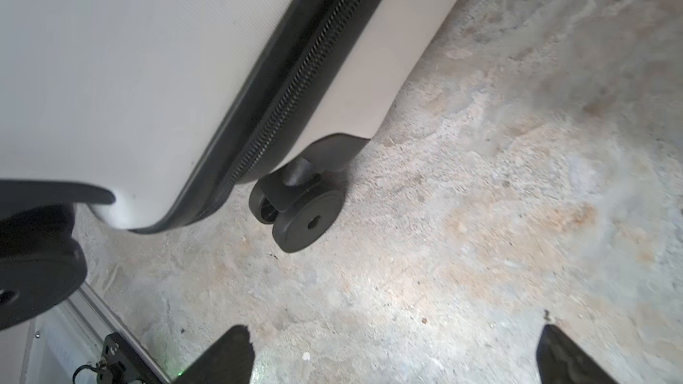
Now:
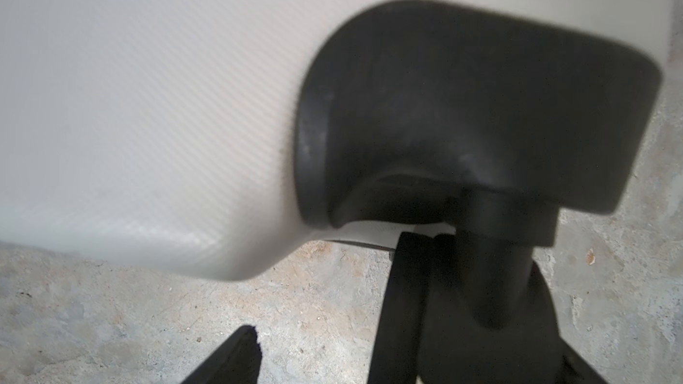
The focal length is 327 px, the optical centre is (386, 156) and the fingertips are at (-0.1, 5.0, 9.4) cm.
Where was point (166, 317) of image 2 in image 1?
[389, 290]
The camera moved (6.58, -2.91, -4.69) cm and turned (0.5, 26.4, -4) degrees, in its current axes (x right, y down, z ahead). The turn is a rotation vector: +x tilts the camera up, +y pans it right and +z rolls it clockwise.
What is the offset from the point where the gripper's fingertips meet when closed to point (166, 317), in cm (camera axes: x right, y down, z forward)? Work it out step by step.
In image 1: (389, 290)
Lens distortion: small
Without the rotation = (389, 290) rotated by (-0.5, -26.4, 4) degrees = (216, 304)
Disparity in x = 216 − 166 = 50 px
Pixels from centre = 216 − 386 = -170 px
Depth = (focal length × move right − pixels from centre × move ahead) / disparity = (327 × 6.58 − (-170) × (-4.69)) / 50 = (2151.66 − 797.3) / 50 = 1354.36 / 50 = 27.1 cm
Right of the camera ≈ -18.2 cm
Down from the camera ≈ 12.3 cm
Offset = (right, down, depth) − fingertips = (-18.2, 12.3, 27.1) − (-0.1, 5.0, 9.4) = (-18.1, 7.3, 17.7) cm
Is that point where the fingertips would close? no
